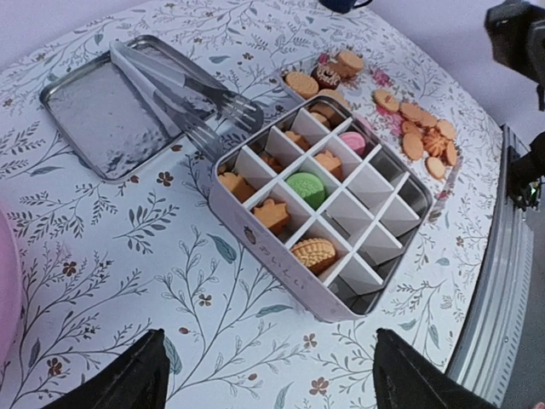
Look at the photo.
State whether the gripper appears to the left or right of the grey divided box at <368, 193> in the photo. left
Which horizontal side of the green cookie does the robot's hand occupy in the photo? left
